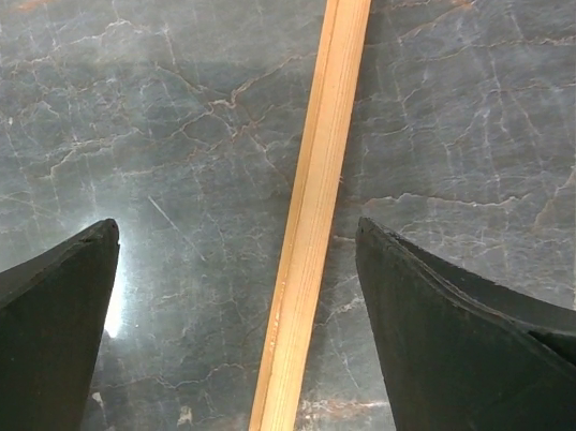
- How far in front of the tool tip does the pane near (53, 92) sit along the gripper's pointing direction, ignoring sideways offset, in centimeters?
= 11.5
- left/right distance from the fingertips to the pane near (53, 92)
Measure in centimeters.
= 10.1 left
